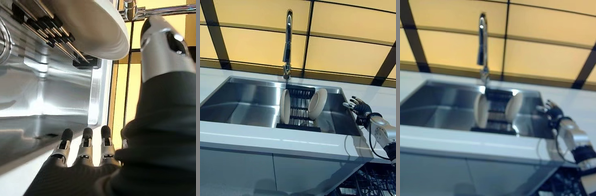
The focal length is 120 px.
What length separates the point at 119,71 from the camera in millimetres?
446

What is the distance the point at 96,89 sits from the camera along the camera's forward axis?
0.34 m

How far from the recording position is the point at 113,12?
0.440 ft

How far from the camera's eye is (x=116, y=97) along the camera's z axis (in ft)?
1.45

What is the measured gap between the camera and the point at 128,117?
42.1 cm
